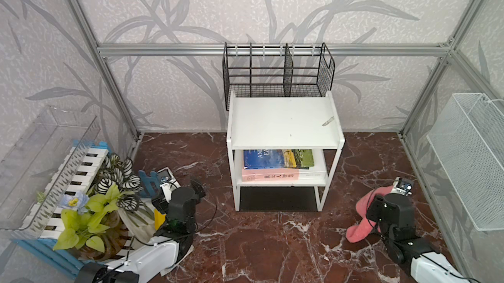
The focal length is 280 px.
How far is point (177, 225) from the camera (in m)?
0.689
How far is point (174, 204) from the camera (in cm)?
66.1
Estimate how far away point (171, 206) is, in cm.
65.8
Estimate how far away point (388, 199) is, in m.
0.664
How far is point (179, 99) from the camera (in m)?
1.150
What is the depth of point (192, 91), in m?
1.120
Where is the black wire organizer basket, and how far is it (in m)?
(299, 67), 1.053 m
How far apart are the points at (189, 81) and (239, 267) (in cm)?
69.4
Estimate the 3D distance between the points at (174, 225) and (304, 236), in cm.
44.1
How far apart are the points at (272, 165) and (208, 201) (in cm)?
32.0
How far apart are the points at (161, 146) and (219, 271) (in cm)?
58.6
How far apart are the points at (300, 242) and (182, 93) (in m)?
0.718
